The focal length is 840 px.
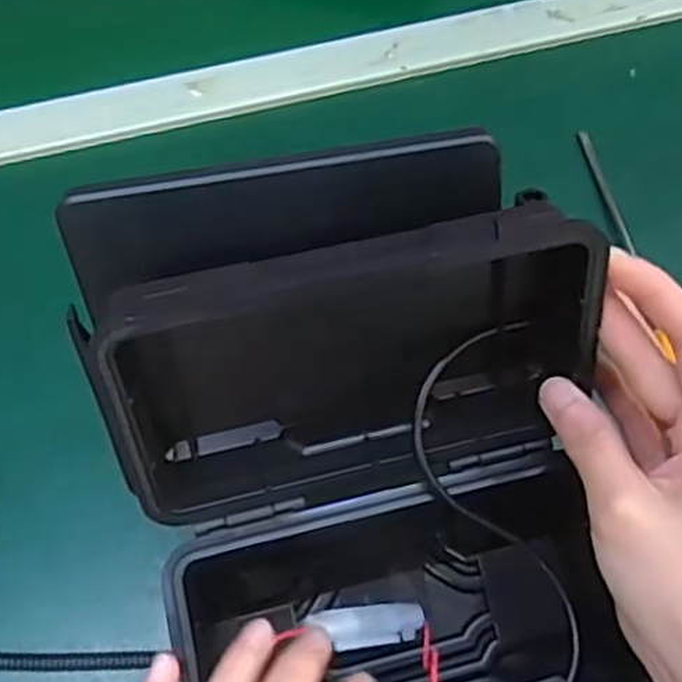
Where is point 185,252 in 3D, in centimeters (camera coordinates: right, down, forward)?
(-6.1, -3.5, 32.8)

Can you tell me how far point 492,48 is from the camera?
0.551 m

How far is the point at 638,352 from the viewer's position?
304 millimetres

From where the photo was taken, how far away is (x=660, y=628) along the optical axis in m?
0.284

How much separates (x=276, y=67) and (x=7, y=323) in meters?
0.237

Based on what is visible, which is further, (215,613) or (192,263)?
(215,613)

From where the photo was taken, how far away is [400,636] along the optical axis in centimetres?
38.0

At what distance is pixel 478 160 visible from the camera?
0.320 metres

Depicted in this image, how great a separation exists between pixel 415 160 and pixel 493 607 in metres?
0.208

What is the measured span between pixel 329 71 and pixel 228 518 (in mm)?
336

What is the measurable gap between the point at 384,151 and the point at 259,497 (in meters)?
0.143

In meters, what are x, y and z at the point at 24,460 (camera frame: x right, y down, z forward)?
(-0.168, 0.063, 0.450)

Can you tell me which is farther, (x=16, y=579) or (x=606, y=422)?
(x=16, y=579)

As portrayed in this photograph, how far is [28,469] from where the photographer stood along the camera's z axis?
44.8 cm

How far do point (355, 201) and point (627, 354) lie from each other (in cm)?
11.9

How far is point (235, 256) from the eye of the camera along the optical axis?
334mm

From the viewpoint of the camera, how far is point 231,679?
0.294 metres

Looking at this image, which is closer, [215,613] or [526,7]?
[215,613]

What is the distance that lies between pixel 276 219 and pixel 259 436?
3.46 inches

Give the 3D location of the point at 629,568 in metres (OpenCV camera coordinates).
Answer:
(0.099, 0.077, 0.289)

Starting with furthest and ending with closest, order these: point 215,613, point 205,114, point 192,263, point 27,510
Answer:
point 205,114
point 27,510
point 215,613
point 192,263

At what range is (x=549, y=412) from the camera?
1.074ft

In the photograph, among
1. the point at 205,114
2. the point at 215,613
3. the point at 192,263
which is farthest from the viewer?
the point at 205,114
